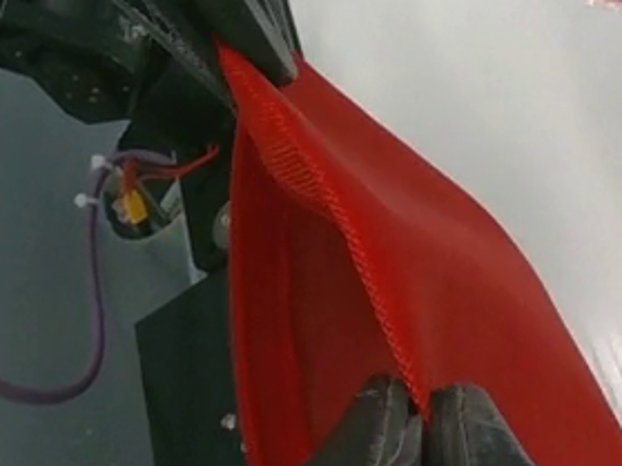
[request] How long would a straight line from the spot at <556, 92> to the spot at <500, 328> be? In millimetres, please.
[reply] 277 millimetres
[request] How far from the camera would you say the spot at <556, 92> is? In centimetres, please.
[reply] 43.2 centimetres
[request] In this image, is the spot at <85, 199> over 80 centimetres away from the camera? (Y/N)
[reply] N
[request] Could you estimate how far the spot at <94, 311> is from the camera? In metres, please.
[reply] 0.590 metres
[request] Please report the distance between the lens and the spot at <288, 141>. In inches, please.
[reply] 7.4 inches
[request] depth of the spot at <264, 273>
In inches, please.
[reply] 9.0 inches
